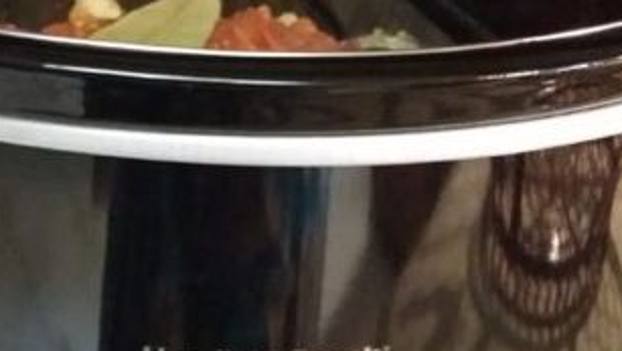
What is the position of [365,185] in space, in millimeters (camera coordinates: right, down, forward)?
(17, 3, 505)

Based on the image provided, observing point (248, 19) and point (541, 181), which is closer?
point (541, 181)

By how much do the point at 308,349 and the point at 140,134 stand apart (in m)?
0.10

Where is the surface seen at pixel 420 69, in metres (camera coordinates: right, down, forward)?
(0.03, -0.03, 0.48)

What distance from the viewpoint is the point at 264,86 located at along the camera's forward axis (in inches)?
18.2

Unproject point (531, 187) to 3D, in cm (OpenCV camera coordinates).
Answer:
(7, 0, 54)

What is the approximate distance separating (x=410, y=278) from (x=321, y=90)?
0.09m

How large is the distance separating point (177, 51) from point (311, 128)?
5 cm

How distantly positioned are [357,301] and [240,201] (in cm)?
6

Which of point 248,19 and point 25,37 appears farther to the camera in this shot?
point 248,19

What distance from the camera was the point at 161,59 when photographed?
47 cm

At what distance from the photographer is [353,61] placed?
0.48 metres

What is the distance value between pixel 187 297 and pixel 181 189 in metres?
0.04

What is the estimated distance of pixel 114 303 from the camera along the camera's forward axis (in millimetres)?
515

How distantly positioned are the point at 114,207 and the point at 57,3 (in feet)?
0.83

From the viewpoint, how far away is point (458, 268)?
54 cm

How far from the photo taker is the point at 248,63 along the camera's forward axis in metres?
0.47

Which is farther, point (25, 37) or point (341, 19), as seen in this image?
point (341, 19)

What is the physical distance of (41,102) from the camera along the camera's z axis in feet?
1.56

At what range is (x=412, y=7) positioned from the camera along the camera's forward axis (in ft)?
2.34

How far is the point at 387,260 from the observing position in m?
0.52
